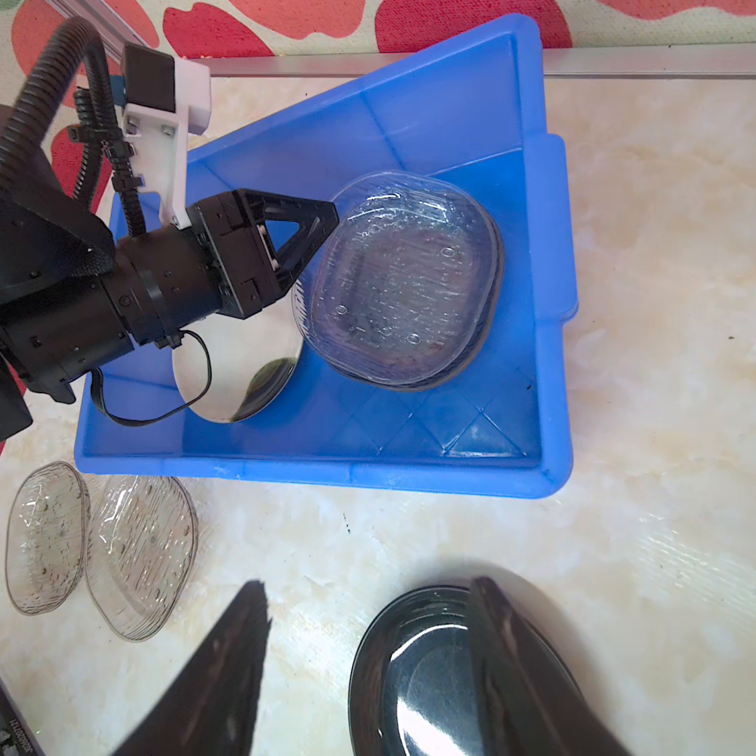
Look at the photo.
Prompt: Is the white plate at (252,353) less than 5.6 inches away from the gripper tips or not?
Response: No.

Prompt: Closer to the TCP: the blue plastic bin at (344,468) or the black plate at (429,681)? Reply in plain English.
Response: Of the blue plastic bin at (344,468) and the black plate at (429,681), the one with less distance to the fingertips is the blue plastic bin.

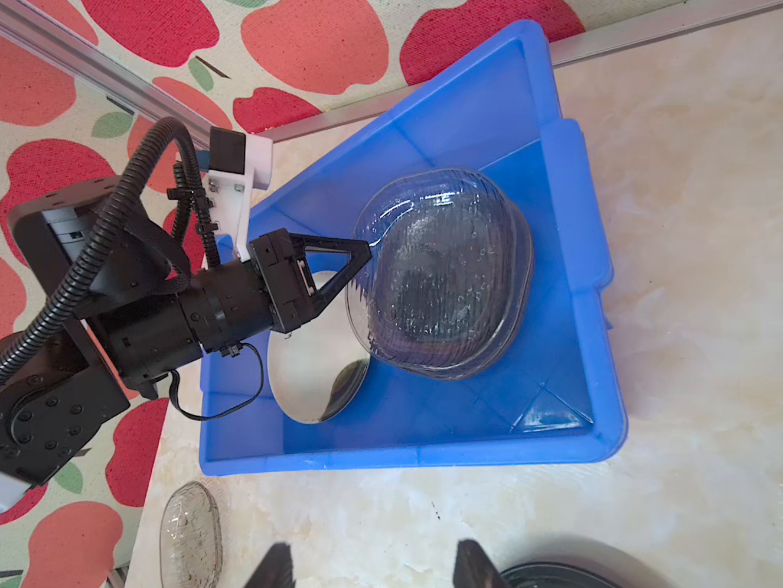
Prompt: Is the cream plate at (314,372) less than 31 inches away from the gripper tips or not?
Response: Yes.

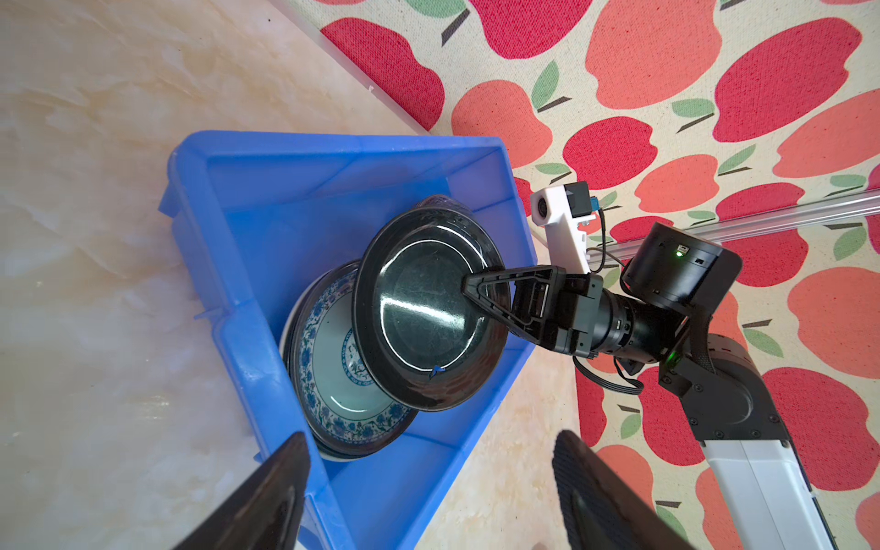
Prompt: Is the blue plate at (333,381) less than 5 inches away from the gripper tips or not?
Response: No.

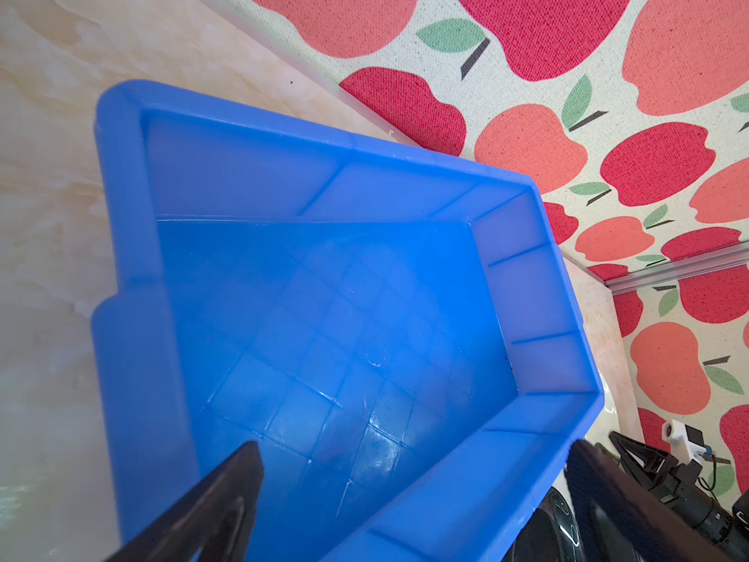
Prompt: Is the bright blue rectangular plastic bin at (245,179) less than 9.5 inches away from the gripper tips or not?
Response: Yes.

